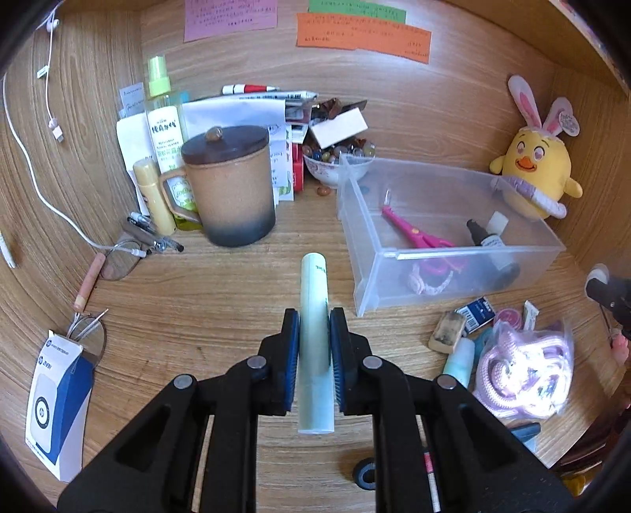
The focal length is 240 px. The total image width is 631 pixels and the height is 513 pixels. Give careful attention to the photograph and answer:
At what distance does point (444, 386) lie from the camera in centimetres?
6.0

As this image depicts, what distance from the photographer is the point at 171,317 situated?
0.193 metres

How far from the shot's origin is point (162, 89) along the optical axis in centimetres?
15.9

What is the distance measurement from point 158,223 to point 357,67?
359 mm

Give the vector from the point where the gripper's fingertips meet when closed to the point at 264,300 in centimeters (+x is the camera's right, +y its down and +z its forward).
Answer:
(-4.6, 0.6, 8.3)

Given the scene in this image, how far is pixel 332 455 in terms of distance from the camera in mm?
120

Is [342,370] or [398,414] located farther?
[342,370]

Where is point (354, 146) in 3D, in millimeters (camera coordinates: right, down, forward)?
(59, -159, 329)

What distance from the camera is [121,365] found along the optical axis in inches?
5.87

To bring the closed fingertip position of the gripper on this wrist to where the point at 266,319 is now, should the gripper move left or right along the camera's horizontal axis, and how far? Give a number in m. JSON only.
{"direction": "left", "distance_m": 0.041}

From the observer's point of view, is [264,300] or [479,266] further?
[264,300]

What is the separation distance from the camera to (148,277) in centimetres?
22.3

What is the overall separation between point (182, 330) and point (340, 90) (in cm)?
38.2

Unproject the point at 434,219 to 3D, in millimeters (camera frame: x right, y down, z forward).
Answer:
(165, -49, 305)

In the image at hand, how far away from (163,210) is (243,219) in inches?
4.30

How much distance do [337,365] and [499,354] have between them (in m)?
0.148

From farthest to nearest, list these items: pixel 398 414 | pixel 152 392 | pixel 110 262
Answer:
1. pixel 110 262
2. pixel 152 392
3. pixel 398 414

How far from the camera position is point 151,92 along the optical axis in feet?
0.509

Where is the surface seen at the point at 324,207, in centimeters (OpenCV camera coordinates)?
(1.3, -6.2, 31.7)

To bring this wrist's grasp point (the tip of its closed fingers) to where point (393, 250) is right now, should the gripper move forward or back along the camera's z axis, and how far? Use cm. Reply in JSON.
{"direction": "forward", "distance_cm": 2.0}

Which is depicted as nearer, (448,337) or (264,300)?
(448,337)

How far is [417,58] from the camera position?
0.861 feet

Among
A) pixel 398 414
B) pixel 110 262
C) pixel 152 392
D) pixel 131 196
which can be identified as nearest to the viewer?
pixel 398 414

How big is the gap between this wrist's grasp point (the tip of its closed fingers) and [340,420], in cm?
8.3

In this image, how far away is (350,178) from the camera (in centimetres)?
21.6

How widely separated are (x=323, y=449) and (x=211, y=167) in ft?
0.769

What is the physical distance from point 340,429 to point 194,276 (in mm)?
198
